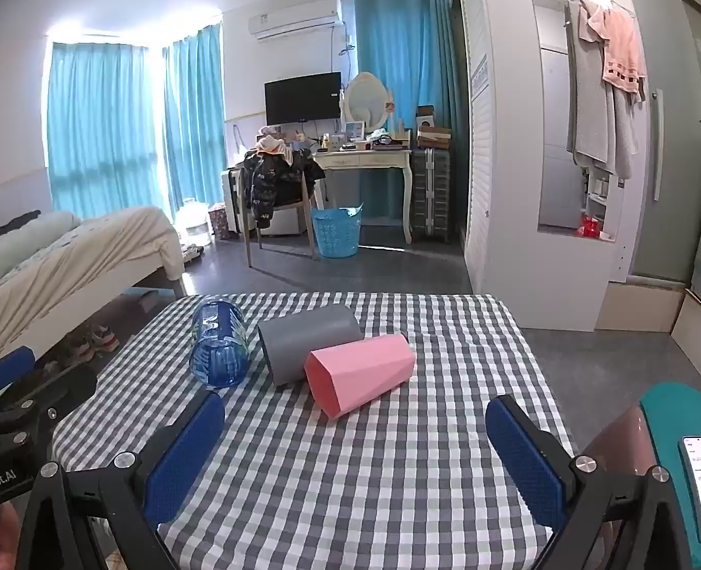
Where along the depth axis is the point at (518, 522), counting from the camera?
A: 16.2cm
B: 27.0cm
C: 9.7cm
A
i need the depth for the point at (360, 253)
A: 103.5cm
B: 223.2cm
B
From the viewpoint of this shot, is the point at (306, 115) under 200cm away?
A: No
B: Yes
A
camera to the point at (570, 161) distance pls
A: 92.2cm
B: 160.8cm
A
